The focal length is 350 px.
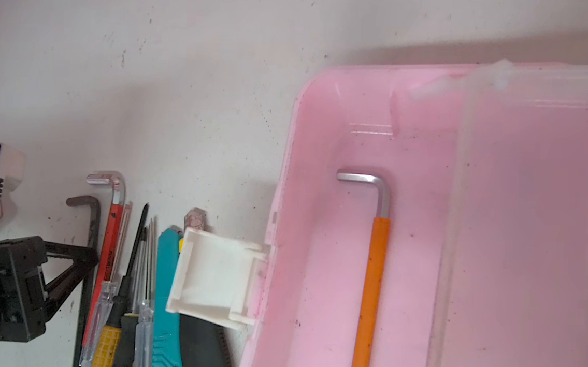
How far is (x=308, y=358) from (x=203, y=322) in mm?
86

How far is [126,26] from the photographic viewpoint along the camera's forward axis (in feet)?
1.360

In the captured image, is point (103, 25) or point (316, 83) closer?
point (316, 83)

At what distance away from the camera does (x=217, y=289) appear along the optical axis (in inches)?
8.13

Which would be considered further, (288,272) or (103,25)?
(103,25)

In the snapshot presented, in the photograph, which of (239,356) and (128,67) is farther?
(128,67)

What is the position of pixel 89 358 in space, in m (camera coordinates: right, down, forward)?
(-0.183, 0.147, 0.289)

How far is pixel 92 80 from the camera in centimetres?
40.8

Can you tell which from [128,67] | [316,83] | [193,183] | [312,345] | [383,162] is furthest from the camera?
[128,67]

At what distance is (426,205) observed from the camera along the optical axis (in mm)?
250

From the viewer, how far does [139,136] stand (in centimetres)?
35.9

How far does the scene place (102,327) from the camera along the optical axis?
296 mm

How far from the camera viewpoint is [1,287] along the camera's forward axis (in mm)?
229

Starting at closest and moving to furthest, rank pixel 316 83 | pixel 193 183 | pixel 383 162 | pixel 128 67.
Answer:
pixel 316 83 → pixel 383 162 → pixel 193 183 → pixel 128 67

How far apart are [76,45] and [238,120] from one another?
10.87 inches

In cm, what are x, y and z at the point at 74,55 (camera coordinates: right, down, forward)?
(-28.2, -15.3, 43.4)

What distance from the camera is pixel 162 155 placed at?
13.50 inches

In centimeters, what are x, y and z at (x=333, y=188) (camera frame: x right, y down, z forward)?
(2.9, 0.4, 27.5)

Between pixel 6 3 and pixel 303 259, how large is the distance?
2.024 ft

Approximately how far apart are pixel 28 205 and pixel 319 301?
0.363m

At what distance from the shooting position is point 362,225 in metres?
0.260

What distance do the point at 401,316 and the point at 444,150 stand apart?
0.113m

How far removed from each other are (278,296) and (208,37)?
26.9 cm
